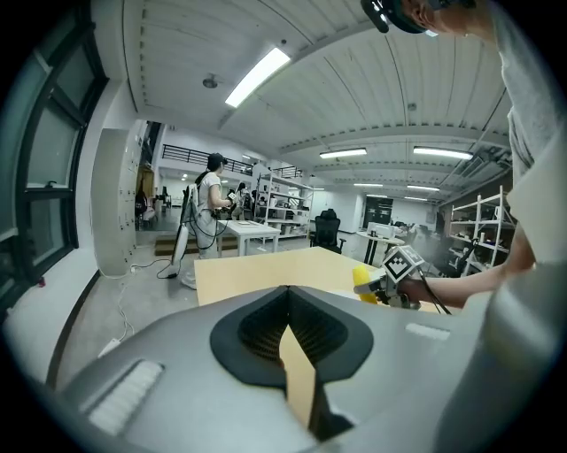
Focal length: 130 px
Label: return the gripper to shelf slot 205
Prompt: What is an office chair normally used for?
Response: It is used for sitting at a desk.

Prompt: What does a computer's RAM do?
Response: It temporarily holds the data and programs the computer is using.

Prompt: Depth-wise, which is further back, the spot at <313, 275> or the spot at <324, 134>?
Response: The spot at <324, 134>

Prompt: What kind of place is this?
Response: It is a large indoor workshop or lab with white walls and ceiling lights.

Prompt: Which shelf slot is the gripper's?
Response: Slot 205

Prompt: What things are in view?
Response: Table, people, office chair, shelves, windows, ceiling lights

